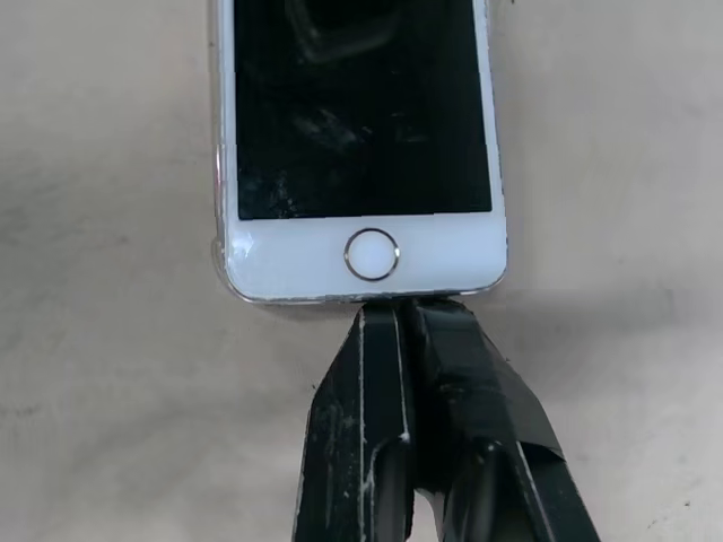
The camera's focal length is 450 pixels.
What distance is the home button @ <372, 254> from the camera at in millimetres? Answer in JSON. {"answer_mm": 87}
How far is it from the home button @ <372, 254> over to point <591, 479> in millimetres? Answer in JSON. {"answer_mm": 79}
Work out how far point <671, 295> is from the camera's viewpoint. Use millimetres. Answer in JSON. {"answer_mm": 110}
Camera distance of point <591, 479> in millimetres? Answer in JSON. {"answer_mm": 107}
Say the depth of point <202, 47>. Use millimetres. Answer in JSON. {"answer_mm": 98}
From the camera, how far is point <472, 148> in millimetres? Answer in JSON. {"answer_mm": 91}
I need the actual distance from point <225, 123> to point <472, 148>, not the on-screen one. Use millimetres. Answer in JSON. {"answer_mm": 49}
